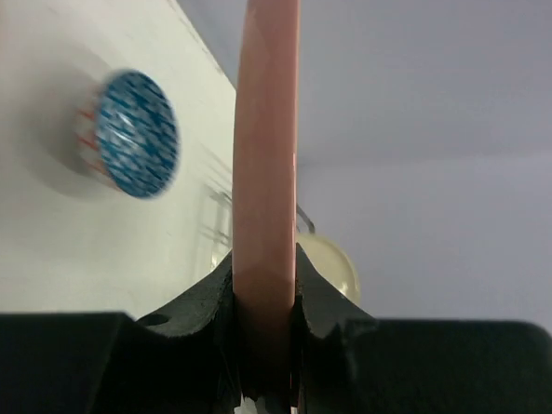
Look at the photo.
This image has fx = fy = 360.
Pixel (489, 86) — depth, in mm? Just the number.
635
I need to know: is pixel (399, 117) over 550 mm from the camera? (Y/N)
Y.
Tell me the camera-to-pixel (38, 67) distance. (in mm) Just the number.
305
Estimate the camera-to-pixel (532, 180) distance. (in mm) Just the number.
849
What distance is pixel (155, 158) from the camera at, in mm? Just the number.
392
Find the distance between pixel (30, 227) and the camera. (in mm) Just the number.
296
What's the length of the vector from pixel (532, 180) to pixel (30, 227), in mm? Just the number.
991
